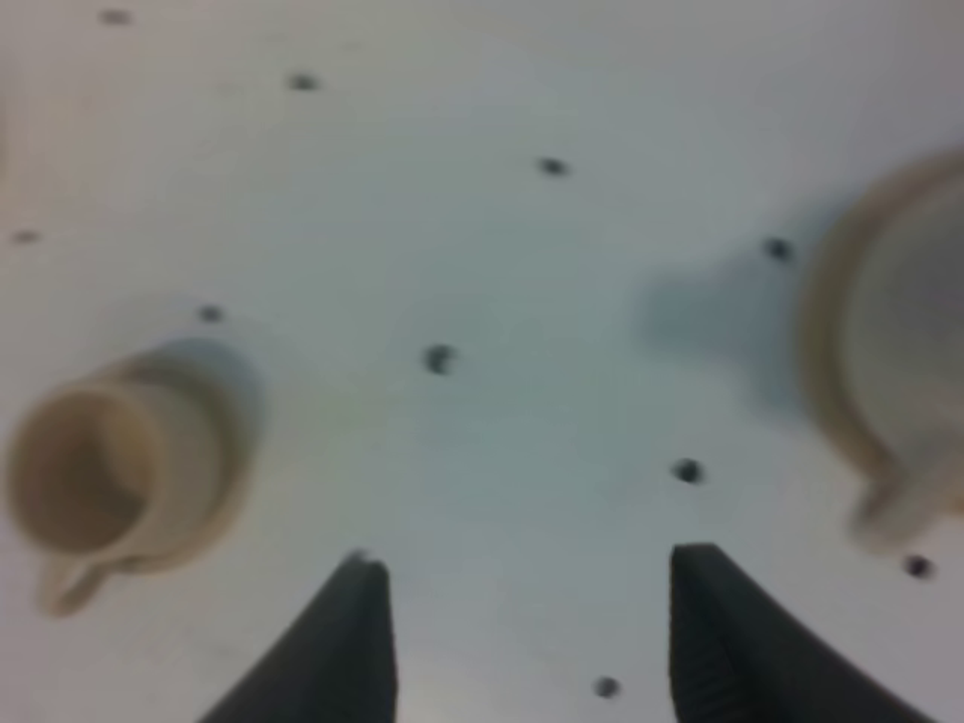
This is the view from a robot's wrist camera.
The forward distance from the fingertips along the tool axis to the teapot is 4.1 inches.
